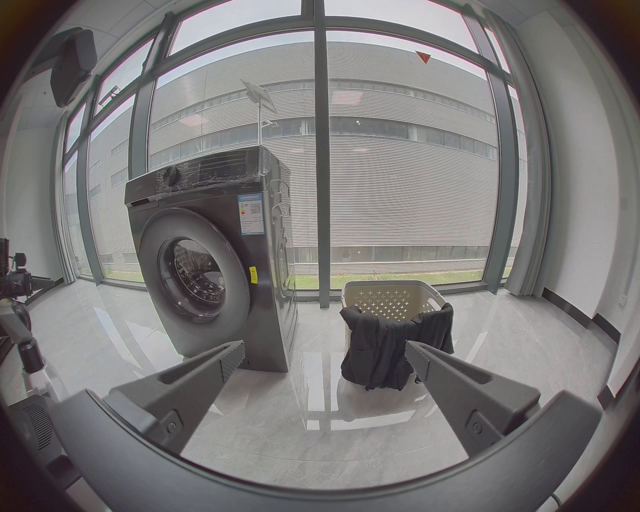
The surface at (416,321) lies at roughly 0.485 m from the camera.
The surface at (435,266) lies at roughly 1.179 m from the camera.
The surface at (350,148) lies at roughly 0.937 m from the camera.
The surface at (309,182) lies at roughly 0.994 m from the camera.
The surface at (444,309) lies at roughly 0.479 m from the camera.
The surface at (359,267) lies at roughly 1.180 m from the camera.
